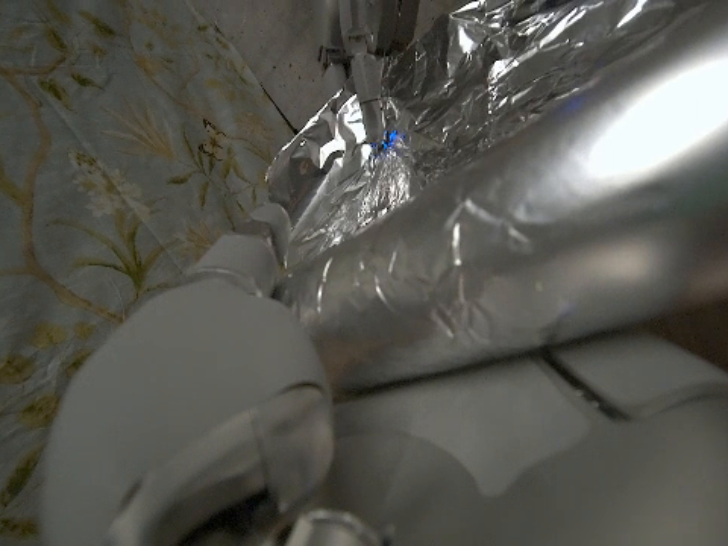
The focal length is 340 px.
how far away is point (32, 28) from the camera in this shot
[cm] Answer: About 47.2 centimetres from the camera.
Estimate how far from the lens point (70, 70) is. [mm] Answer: It's 489 millimetres away.
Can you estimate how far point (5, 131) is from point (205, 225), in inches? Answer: I get 8.9 inches.
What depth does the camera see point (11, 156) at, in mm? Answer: Around 394 millimetres.
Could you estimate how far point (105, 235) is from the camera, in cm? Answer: Looks like 43.9 centimetres.
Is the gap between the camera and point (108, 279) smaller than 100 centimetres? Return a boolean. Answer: True
